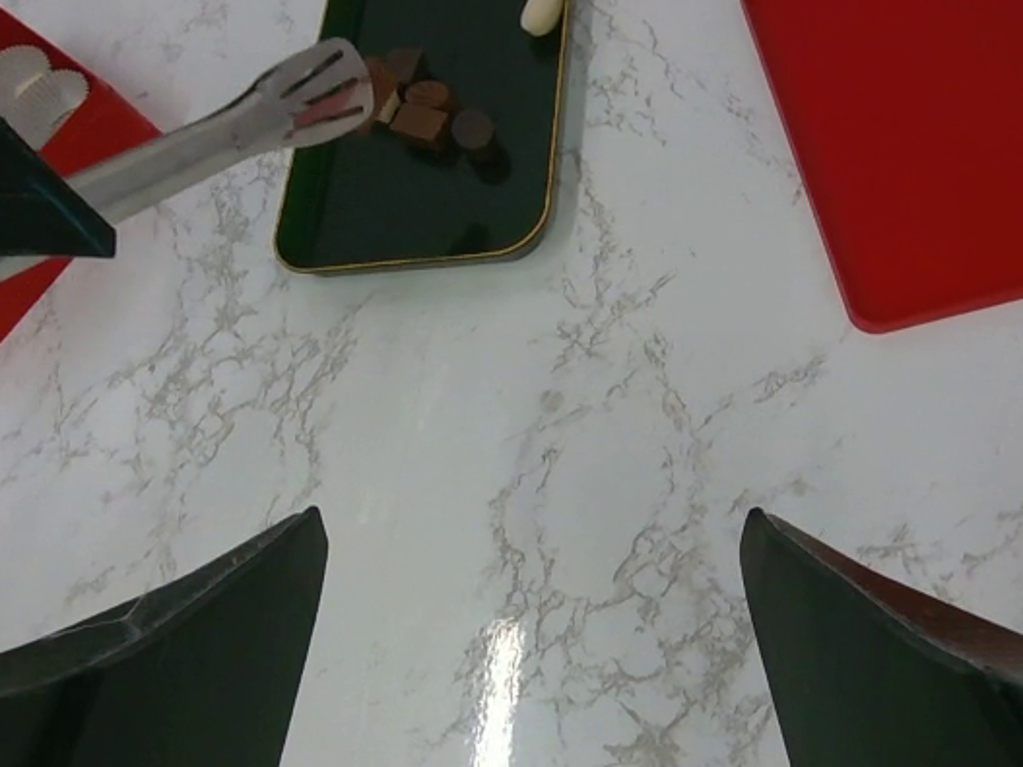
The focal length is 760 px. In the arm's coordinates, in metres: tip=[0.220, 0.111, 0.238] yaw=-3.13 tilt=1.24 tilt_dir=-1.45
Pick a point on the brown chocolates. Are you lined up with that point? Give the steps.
Brown chocolates: pixel (429, 115)
Spot straight below the gripper: (681, 632)
Error right in the picture ≈ -0.131 m
Error up in the picture ≈ 0.317 m
Picture right, in the arm's axes = (cos(yaw), sin(yaw)) = (cos(-3.13), sin(-3.13)) = (-1.000, -0.012)
Picture up, in the arm's axes = (-sin(yaw), cos(yaw)) = (0.012, -1.000)
Move = error right · picture right + error up · picture up = -0.131 · (-1.000, -0.012) + 0.317 · (0.012, -1.000) = (0.135, -0.315) m
Target = tip + move = (0.220, 0.111) + (0.135, -0.315) = (0.355, -0.204) m
Distance to move = √(0.135² + (-0.315)²) = 0.343 m
Lined up (within 0.02 m)? 0.343 ≥ 0.02, so no
